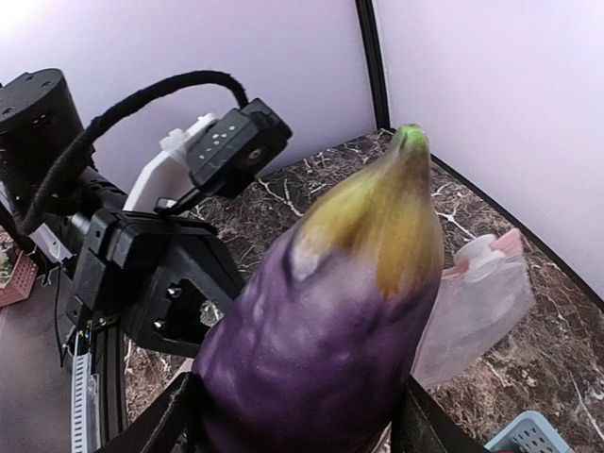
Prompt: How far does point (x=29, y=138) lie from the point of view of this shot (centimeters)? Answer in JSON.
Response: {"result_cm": 12.5}

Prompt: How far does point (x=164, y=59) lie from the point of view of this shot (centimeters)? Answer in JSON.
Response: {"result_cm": 57.0}

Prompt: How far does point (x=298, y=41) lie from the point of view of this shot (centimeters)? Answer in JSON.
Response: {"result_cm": 64.6}

